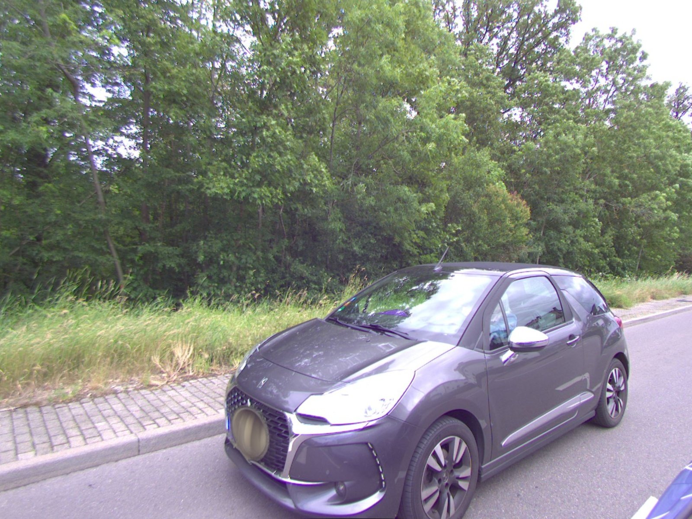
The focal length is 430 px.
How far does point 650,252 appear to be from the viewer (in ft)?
84.1

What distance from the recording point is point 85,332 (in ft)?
16.6

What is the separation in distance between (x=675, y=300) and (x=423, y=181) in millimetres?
9991

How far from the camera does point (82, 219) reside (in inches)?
409

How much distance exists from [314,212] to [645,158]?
80.3 feet

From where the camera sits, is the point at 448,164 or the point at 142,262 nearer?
the point at 142,262

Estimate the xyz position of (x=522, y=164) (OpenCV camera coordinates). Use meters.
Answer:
(10.85, -5.58, 26.07)

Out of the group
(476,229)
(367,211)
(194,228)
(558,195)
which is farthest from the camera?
(558,195)

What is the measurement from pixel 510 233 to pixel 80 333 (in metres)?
15.0

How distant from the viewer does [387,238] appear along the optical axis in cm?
1505

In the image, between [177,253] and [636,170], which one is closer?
[177,253]

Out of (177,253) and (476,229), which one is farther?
(476,229)

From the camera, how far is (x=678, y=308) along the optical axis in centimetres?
1271

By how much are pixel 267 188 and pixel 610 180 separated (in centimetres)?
1992

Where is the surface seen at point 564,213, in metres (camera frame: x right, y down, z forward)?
(10.57, -2.17, 20.58)

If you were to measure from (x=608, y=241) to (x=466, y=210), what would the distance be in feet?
35.0

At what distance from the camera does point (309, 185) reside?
1069 cm

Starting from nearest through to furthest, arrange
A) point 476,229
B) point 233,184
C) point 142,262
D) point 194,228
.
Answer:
point 233,184 < point 142,262 < point 194,228 < point 476,229

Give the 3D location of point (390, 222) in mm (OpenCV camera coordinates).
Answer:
(1510, -1199, 14433)

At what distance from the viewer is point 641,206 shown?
21985mm

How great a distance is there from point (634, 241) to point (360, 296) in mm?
30549

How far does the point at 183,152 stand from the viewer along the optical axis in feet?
41.4

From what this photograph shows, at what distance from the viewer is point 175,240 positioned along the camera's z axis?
1381 cm
